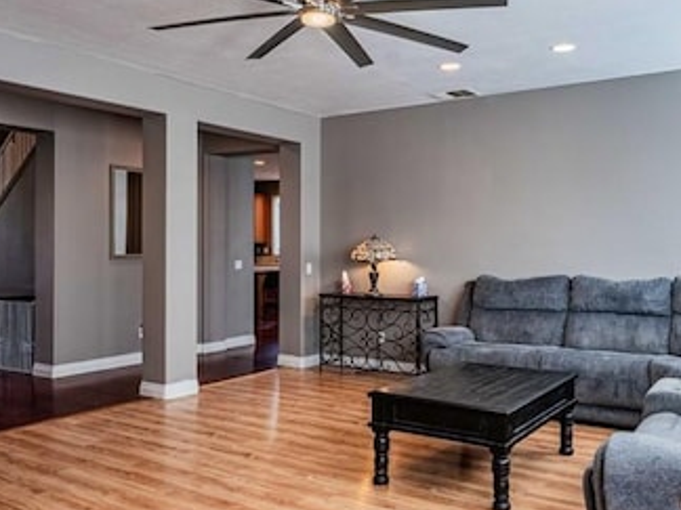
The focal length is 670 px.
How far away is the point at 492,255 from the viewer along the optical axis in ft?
20.7

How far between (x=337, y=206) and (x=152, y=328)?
247cm

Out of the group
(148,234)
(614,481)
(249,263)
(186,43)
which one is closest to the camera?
(614,481)

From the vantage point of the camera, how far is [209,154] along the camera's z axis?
26.9 ft

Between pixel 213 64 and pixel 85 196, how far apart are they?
2516mm

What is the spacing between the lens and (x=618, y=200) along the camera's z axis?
18.4 ft

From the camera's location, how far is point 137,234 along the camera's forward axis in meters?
7.71

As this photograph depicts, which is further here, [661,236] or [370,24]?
[661,236]

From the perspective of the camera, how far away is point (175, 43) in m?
4.81

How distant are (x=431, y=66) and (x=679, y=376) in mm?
2934

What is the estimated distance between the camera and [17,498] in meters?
3.58

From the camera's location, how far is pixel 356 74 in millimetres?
5549

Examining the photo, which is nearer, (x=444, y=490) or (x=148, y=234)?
(x=444, y=490)

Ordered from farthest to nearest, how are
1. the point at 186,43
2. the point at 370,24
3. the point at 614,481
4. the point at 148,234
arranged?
1. the point at 148,234
2. the point at 186,43
3. the point at 370,24
4. the point at 614,481

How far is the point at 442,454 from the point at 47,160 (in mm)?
4940

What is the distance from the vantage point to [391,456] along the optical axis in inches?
163

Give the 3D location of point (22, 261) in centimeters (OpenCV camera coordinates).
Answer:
(-398, 7, 880)

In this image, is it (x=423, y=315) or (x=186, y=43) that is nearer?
(x=186, y=43)

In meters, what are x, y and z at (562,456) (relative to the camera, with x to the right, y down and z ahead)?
(1.38, 1.24, 4.07)

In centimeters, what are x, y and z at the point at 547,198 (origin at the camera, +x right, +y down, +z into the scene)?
(191, -52, 598)

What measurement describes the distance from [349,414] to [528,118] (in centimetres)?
313

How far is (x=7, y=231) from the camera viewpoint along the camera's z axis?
894 centimetres

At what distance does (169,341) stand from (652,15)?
4434 millimetres
